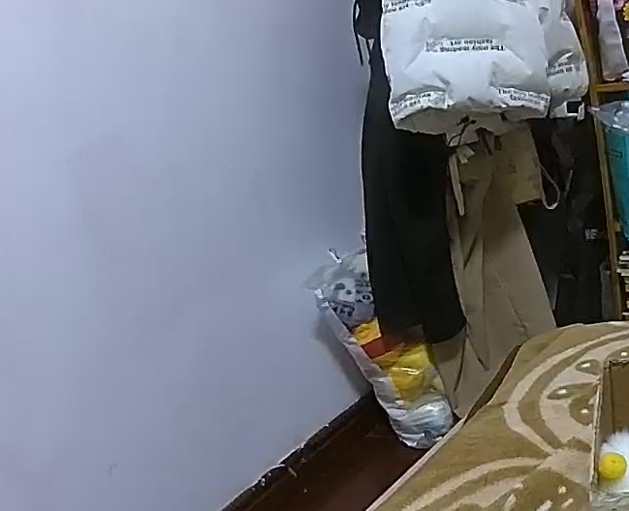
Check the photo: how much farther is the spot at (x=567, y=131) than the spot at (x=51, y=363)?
about 36 cm
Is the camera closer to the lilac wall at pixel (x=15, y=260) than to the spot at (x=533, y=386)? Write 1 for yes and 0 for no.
0
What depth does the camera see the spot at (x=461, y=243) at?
about 126 cm
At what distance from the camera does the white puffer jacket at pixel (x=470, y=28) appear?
about 98 cm
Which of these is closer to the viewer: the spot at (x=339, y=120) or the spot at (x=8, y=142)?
the spot at (x=8, y=142)
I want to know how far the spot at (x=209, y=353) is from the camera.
about 121 cm
